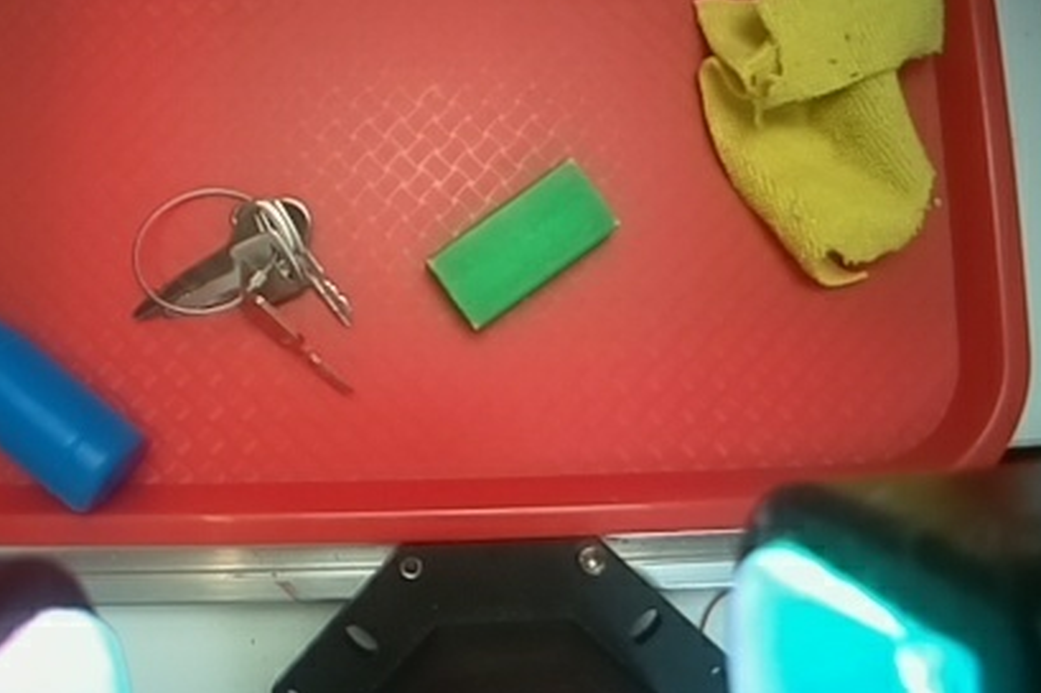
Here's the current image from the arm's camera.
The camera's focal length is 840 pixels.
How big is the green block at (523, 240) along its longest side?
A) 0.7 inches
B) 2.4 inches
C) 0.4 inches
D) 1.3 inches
B)

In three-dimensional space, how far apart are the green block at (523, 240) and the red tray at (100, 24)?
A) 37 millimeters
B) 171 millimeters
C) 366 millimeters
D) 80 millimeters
B)

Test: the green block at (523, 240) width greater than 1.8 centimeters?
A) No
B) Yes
B)

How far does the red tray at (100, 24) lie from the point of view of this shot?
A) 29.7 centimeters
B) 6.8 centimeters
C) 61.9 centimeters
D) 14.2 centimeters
A)

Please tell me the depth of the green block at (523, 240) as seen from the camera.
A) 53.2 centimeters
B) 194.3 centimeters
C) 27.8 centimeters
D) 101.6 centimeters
C)

